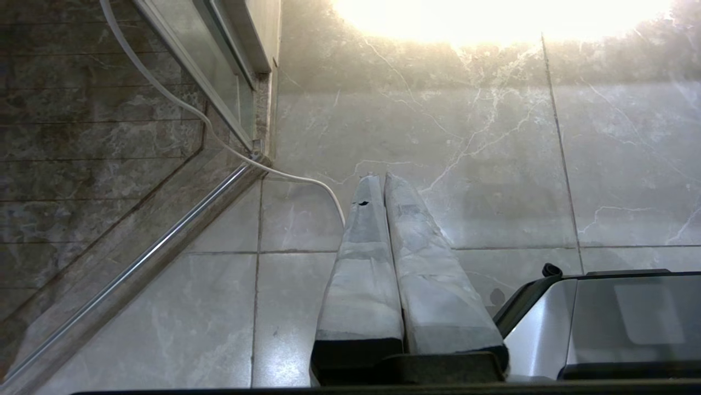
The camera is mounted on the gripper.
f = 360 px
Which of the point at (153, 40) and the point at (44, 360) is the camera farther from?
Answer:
the point at (153, 40)
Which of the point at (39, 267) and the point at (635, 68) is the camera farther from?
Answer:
the point at (635, 68)
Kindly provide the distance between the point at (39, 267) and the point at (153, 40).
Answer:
472mm
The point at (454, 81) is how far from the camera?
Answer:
723mm
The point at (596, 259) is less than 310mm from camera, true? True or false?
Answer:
false
